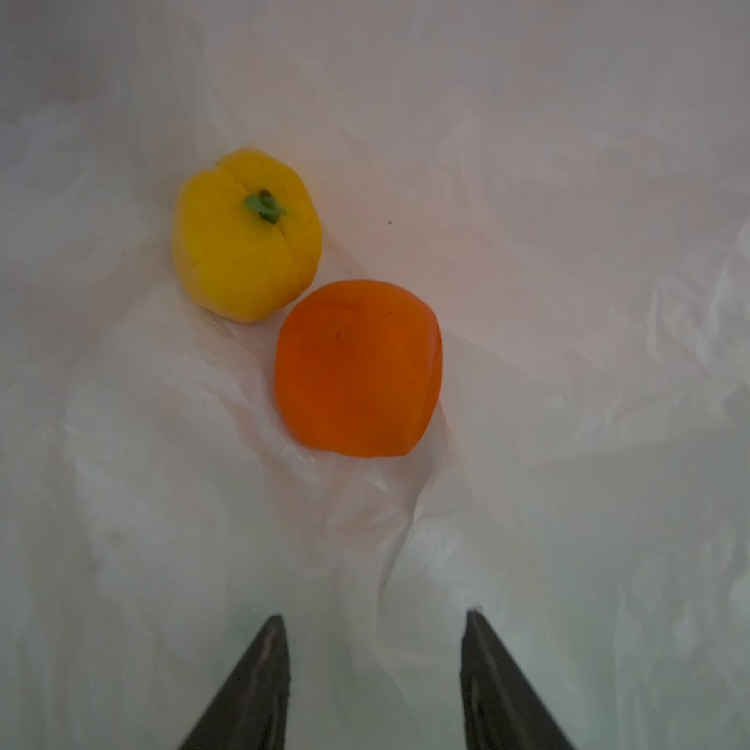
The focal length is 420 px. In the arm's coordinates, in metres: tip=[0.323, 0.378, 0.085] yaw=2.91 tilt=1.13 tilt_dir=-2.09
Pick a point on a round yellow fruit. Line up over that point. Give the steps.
Round yellow fruit: pixel (247, 225)
Where the gripper would land: (265, 652)
Gap right in the image ≈ -0.047 m
Gap up in the image ≈ 0.137 m
Image right, in the arm's axes = (cos(yaw), sin(yaw)) = (cos(2.91), sin(2.91)) = (-0.973, 0.230)
Image up, in the arm's axes = (-sin(yaw), cos(yaw)) = (-0.230, -0.973)
Move = gap right × image right + gap up × image up = -0.047 × (-0.973, 0.230) + 0.137 × (-0.230, -0.973) = (0.014, -0.144) m
Target = tip + move = (0.323, 0.378) + (0.014, -0.144) = (0.337, 0.234) m
Length of the move = √(0.014² + (-0.144)²) = 0.145 m
Lined up before the move (within 0.02 m)? 0.145 ≥ 0.02, so no
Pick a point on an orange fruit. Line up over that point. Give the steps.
Orange fruit: pixel (359, 339)
Where the gripper would land: (265, 652)
Gap right in the image ≈ 0.004 m
Gap up in the image ≈ 0.097 m
Image right, in the arm's axes = (cos(yaw), sin(yaw)) = (cos(2.91), sin(2.91)) = (-0.973, 0.230)
Image up, in the arm's axes = (-sin(yaw), cos(yaw)) = (-0.230, -0.973)
Move = gap right × image right + gap up × image up = 0.004 × (-0.973, 0.230) + 0.097 × (-0.230, -0.973) = (-0.026, -0.093) m
Target = tip + move = (0.323, 0.378) + (-0.026, -0.093) = (0.297, 0.285) m
Length of the move = √((-0.026)² + (-0.093)²) = 0.097 m
Lined up before the move (within 0.02 m)? 0.097 ≥ 0.02, so no
